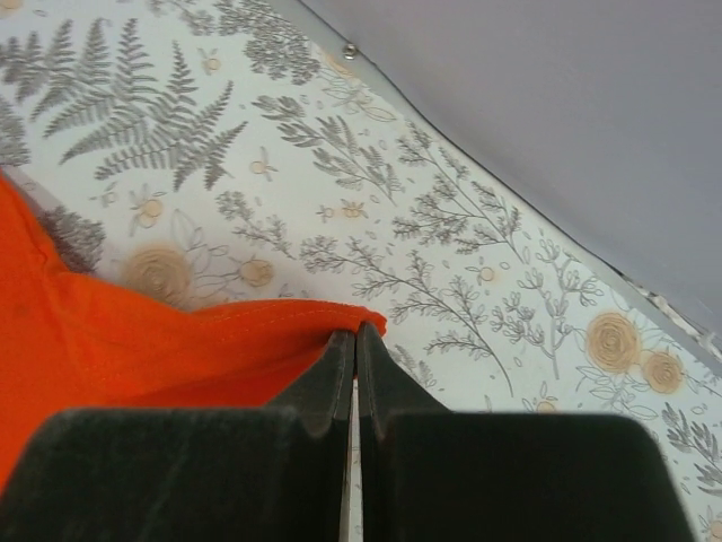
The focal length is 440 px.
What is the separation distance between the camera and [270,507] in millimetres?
31

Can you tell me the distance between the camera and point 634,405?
28.8 cm

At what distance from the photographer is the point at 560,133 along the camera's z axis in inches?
10.06

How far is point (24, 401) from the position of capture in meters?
0.232

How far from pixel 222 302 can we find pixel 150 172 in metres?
0.090

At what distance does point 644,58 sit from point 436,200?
0.130 meters

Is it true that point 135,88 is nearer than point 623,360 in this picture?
Yes

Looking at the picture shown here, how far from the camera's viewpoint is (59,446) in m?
0.032

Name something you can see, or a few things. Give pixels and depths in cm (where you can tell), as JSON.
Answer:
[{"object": "hem", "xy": [226, 333]}, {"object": "back wall", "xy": [542, 102], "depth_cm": 24.6}]

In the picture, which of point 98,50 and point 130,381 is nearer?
point 130,381

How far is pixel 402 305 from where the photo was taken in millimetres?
276

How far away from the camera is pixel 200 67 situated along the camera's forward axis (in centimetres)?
27.8

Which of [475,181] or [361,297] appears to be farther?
[475,181]

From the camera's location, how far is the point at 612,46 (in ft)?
0.651

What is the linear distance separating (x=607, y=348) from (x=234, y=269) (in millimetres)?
245

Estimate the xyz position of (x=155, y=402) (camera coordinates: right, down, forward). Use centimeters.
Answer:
(-10.6, 6.5, 22.6)

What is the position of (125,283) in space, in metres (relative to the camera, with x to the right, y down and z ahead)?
(-0.136, 0.005, 0.255)

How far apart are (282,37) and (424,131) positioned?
111 mm
